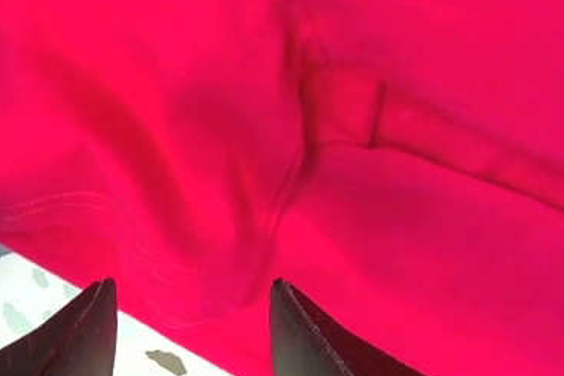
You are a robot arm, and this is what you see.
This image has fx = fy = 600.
the red cloth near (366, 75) depth estimate: 168 millimetres
lateral correction for the red cloth: right
